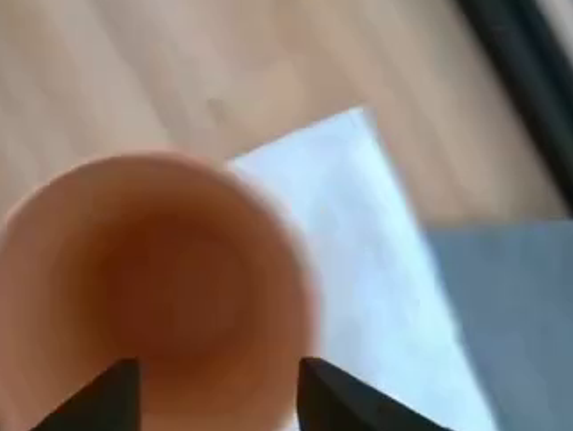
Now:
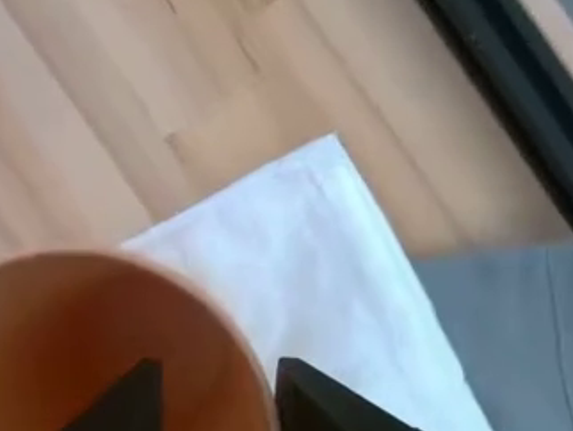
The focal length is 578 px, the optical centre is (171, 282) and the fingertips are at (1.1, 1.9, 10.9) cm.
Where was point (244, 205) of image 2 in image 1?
[275, 164]
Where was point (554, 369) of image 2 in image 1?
[542, 339]
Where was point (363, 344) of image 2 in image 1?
[373, 297]
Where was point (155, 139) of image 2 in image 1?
[199, 102]
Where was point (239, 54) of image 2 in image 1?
[283, 29]
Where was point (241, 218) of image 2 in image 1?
[271, 174]
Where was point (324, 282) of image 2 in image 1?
[343, 238]
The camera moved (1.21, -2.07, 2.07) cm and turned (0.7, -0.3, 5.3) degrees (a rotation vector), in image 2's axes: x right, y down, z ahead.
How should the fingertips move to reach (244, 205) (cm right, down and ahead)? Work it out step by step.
Match in image 1: (275, 164)
Lens distortion: small
With the camera's turn undone = (275, 164) rotated by (-0.7, 0.3, -5.3) degrees = (267, 162)
Disparity in y = 162 − 205 = -43 px
Pixels from centre = 162 − 282 = -120 px
Depth = (focal length × move down − pixels from centre × move ahead) ÷ disparity = (578 × (-2.07) − (-120) × 2.07) ÷ (-43) = (-1196.46 − (-248.4)) ÷ (-43) = -948.06 ÷ (-43) = 22.0 cm
Right of the camera = (x − centre x) × depth ÷ focal length = (244 − 171) × 22.0 ÷ 578 = 2.8 cm
Down from the camera = (y − centre y) × depth ÷ focal length = (205 − 282) × 22.0 ÷ 578 = -2.9 cm
Offset = (right, down, depth) − fingertips = (2.8, -2.9, 22.0) − (1.1, 1.9, 10.9) = (1.7, -4.8, 11.1) cm
Is that point where the fingertips would close? no
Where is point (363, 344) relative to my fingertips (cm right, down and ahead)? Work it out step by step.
Match in image 1: (373, 297)
Lens distortion: small
With the camera's turn undone = (373, 297) rotated by (-0.7, 0.3, -5.3) degrees = (377, 285)
Disparity in y = 285 − 344 = -59 px
Pixels from centre = 285 − 282 = 3 px
Depth = (focal length × move down − pixels from centre × move ahead) ÷ disparity = (578 × (-2.07) − 3 × 2.07) ÷ (-59) = (-1196.46 − 6.21) ÷ (-59) = -1202.67 ÷ (-59) = 20.4 cm
Right of the camera = (x − centre x) × depth ÷ focal length = (363 − 171) × 20.4 ÷ 578 = 6.8 cm
Down from the camera = (y − centre y) × depth ÷ focal length = (344 − 282) × 20.4 ÷ 578 = 2.2 cm
Offset = (right, down, depth) − fingertips = (6.8, 2.2, 20.4) − (1.1, 1.9, 10.9) = (5.7, 0.3, 9.5) cm
Is that point where the fingertips would close? no
